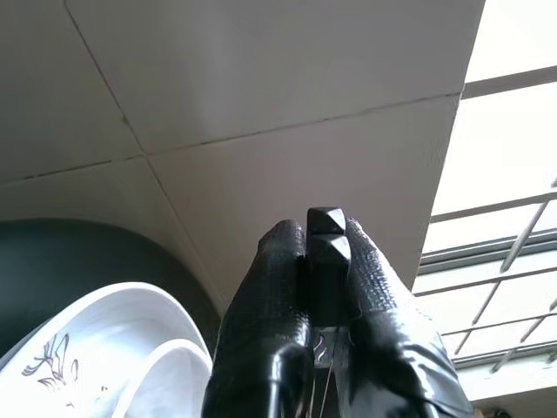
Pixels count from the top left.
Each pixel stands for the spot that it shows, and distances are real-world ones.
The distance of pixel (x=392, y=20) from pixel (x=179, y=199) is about 7.8 inches.
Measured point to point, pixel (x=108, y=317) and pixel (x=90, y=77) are 5.4 inches apart.
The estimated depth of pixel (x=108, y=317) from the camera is 7.5 inches.
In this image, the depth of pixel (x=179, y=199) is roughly 11.3 inches.
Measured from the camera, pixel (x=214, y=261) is 14.0 inches away.
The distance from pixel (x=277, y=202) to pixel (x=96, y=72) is 6.4 inches.
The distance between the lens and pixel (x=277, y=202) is 12.0 inches.
